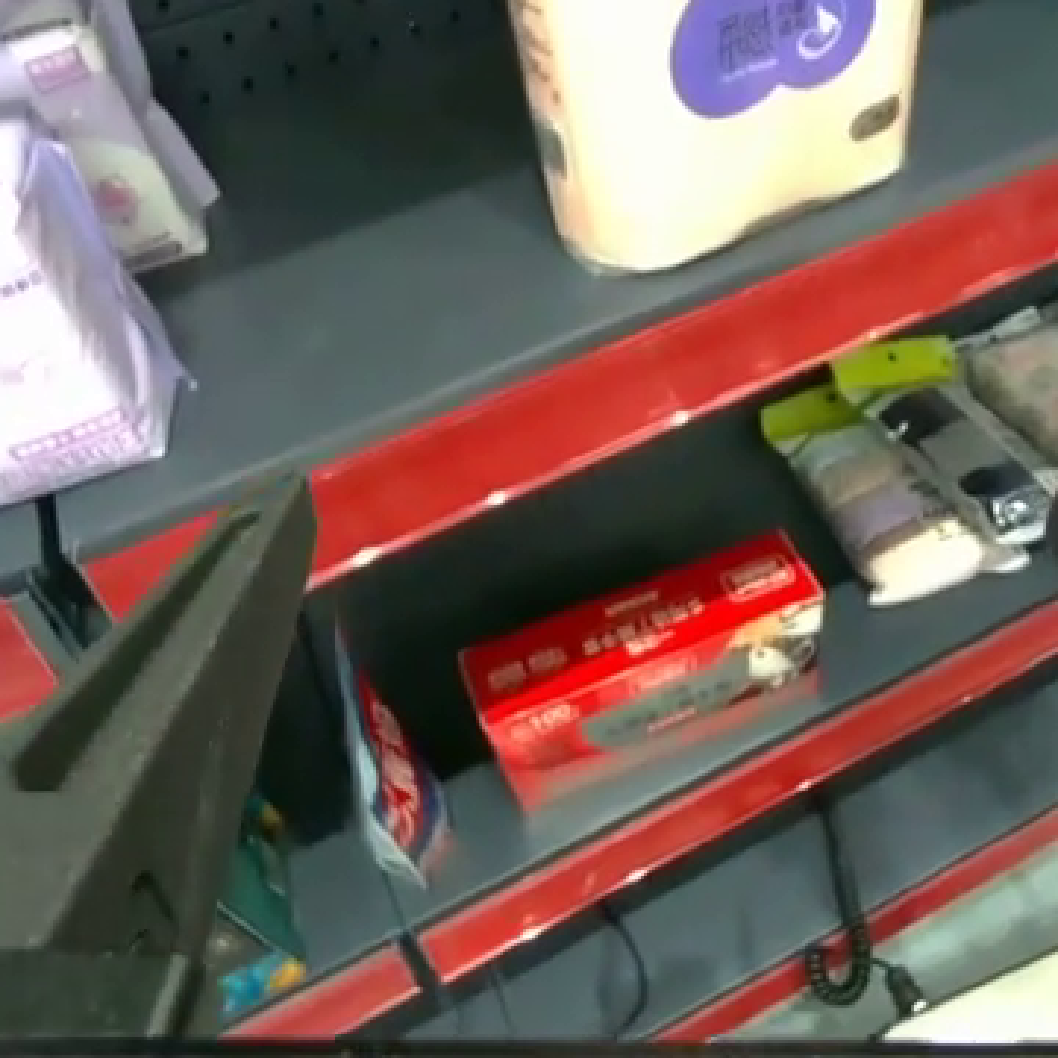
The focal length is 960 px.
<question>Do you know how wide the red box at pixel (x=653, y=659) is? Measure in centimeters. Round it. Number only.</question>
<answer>10</answer>
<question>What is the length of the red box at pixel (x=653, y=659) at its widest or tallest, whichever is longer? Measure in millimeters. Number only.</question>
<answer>228</answer>
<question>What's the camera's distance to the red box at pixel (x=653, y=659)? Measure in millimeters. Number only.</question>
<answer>598</answer>
